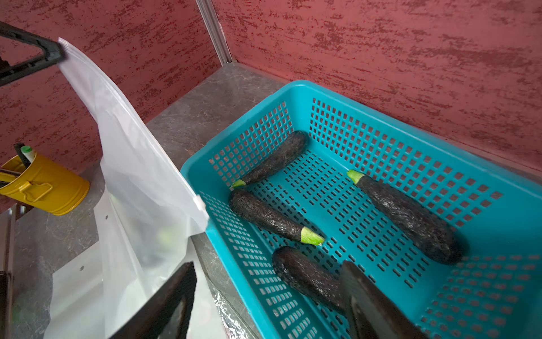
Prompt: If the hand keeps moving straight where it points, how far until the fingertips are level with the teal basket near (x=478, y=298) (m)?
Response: 0.043 m or so.

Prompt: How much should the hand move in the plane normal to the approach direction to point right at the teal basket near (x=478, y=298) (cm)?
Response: You'd move 19.1 cm to the right and 8.9 cm down.

